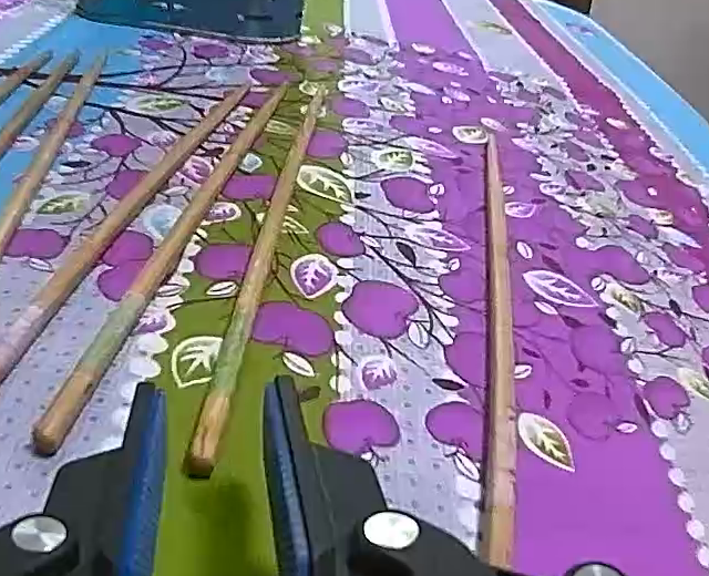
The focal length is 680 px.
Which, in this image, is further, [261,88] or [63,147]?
[261,88]

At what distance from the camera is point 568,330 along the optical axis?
0.712 ft

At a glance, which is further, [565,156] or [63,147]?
[565,156]

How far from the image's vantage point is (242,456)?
14.9cm

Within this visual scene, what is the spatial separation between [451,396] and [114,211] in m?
0.12

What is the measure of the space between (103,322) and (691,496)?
6.58 inches

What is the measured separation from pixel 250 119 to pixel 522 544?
217 mm

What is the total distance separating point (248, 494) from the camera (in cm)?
14.1

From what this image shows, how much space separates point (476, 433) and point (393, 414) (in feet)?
0.07

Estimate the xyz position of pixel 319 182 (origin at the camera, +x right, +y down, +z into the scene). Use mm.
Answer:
(-13, -40, 259)

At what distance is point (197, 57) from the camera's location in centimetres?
35.1

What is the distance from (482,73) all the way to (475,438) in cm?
31.8

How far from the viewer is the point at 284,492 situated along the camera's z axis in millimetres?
94

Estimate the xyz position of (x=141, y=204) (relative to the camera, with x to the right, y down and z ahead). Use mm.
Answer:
(-71, -28, 217)

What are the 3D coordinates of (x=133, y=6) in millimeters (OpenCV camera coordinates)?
(-131, -173, 375)

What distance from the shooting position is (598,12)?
4.902ft

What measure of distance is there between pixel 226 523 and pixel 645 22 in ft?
5.71

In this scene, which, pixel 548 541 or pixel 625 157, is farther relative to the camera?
pixel 625 157

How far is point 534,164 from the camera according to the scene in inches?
12.71

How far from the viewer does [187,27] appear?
15.01 inches

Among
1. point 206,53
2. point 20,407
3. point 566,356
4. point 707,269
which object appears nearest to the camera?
point 20,407

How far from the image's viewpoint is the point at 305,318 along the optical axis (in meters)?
0.19

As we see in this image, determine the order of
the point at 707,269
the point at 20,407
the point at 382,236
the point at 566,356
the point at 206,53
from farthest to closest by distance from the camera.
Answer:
the point at 206,53
the point at 707,269
the point at 382,236
the point at 566,356
the point at 20,407
